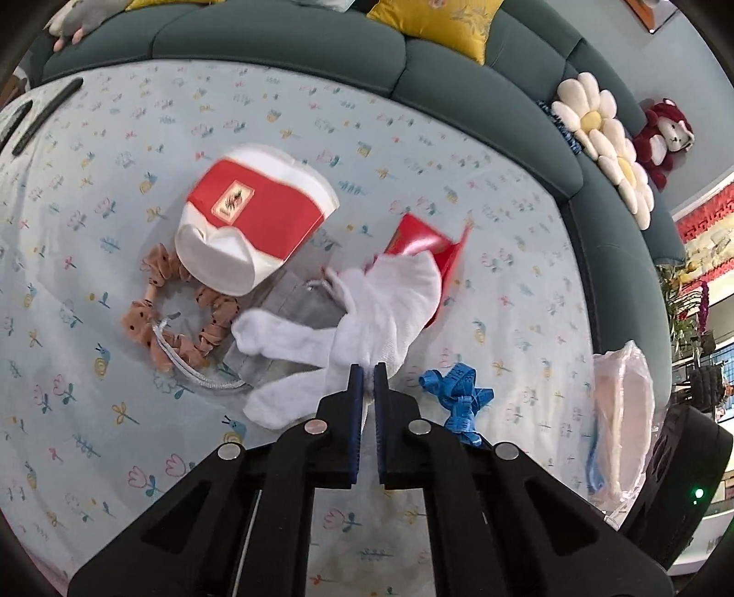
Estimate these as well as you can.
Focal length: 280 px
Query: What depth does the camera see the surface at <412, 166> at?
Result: 10.3 in.
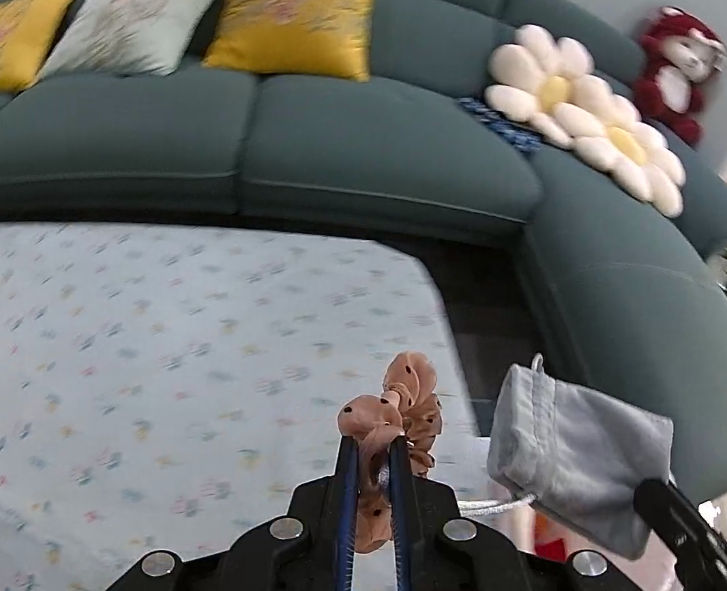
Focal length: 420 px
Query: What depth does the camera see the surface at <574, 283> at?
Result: 31.5 in.
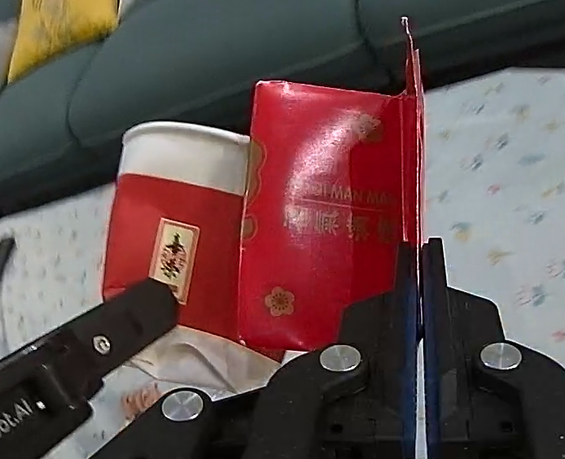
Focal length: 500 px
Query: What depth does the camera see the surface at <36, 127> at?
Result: 44.9 in.
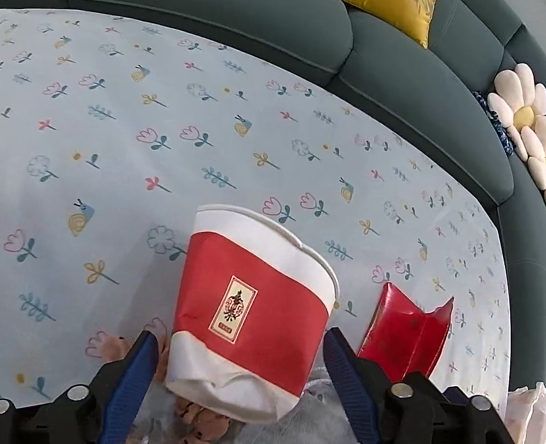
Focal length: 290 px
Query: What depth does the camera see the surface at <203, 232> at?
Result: 5.2 in.
